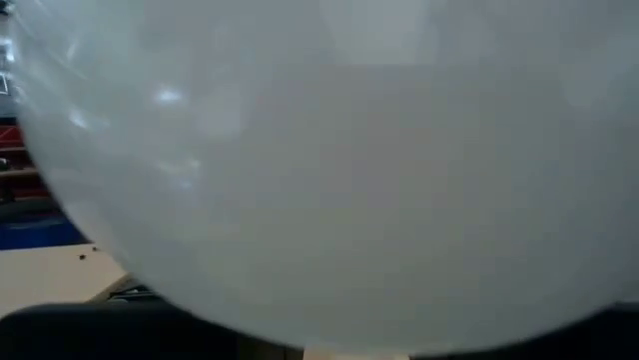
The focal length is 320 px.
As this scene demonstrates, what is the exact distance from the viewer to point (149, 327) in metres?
0.04

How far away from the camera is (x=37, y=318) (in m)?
0.04

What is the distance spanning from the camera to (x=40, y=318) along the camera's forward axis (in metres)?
0.04

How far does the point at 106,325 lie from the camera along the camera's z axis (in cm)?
3.5

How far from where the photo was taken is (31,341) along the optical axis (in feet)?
0.12

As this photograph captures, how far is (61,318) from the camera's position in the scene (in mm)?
35
